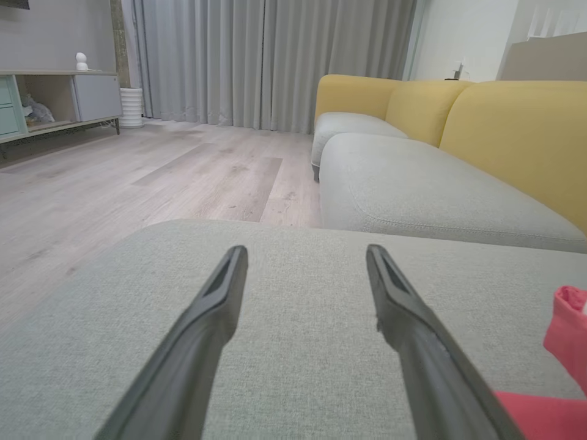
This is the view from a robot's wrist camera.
how far apart the spot at (222, 38) and the spot at (563, 396)
(in m) Format: JSON -> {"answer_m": 3.92}
Who is nearer to the camera, the spot at (563, 396) or the spot at (329, 89)? Format: JSON -> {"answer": "spot at (563, 396)"}
Q: distance between the spot at (394, 24) and the spot at (228, 129)? (in m) Format: JSON -> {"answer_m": 2.14}
Give me the direct distance from the spot at (526, 390) to the spot at (77, 327). (in m) Format: JSON -> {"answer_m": 0.37}
Is the distance from the camera to the spot at (77, 327) smaller than the distance from the camera to the spot at (222, 38)? Format: JSON -> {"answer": true}
